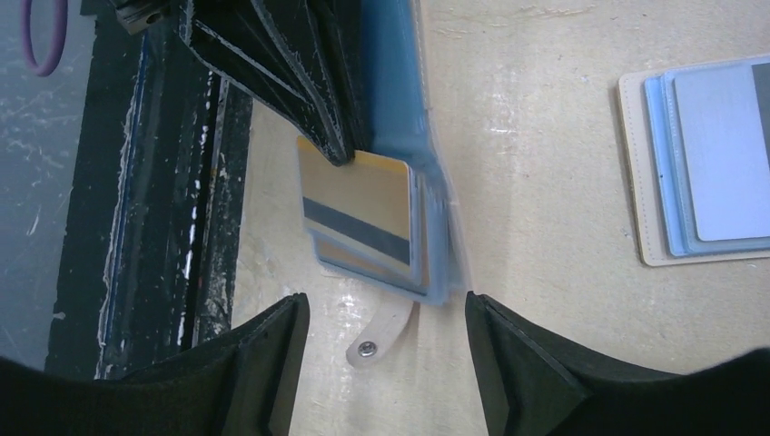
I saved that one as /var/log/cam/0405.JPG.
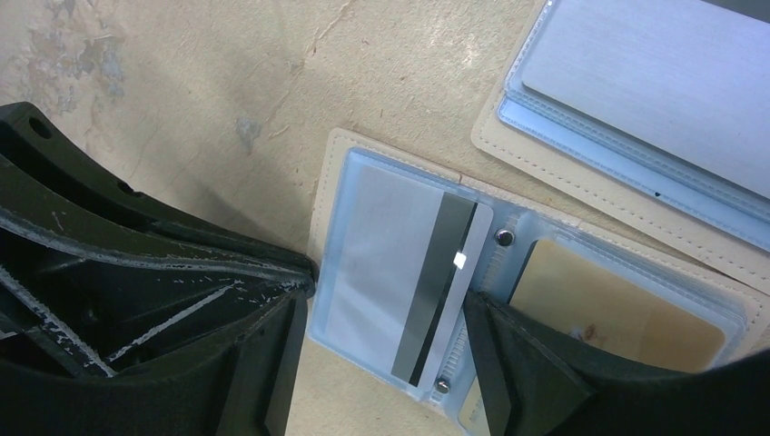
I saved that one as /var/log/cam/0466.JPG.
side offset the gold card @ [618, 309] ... 8.1cm to the right
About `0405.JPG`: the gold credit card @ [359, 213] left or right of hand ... Left
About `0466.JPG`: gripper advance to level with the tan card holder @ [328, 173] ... 6.2cm
